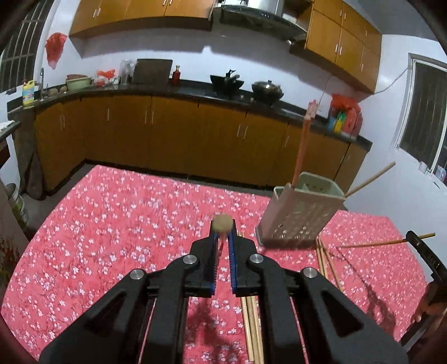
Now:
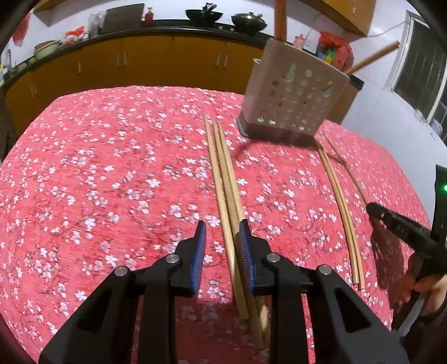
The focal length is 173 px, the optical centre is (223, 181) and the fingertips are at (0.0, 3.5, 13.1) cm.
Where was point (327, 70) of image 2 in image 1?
[328, 199]
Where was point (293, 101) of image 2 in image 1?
[299, 223]
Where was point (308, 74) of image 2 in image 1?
[312, 206]
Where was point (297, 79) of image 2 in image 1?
[304, 210]
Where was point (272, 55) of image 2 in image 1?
[287, 198]
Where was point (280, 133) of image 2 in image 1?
[288, 241]
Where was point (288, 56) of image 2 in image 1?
[299, 198]
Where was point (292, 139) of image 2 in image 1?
[296, 244]
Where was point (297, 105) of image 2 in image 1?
[302, 224]
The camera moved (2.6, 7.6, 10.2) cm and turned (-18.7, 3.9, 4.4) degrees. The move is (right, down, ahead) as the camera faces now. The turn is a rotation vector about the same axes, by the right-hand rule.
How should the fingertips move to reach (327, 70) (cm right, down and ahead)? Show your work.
In image 1: (328, 199)
Lens distortion: too large to triangulate
Depth by eye ≈ 15.7 cm
Right of the camera ≈ 13.5 cm
Down from the camera ≈ -14.3 cm
From the fingertips = (right, down, depth) - fingertips = (13.5, -14.3, 15.7) - (0.0, 3.5, 13.1) = (13.5, -17.8, 2.6) cm
Is that point where the fingertips would close? no
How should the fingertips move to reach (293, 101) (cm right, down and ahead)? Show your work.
In image 1: (299, 223)
Lens distortion: too large to triangulate
Depth by eye ≈ 20.2 cm
Right of the camera ≈ 9.5 cm
Down from the camera ≈ -10.8 cm
From the fingertips = (right, down, depth) - fingertips = (9.5, -10.8, 20.2) - (0.0, 3.5, 13.1) = (9.5, -14.3, 7.1) cm
Is that point where the fingertips would close? no
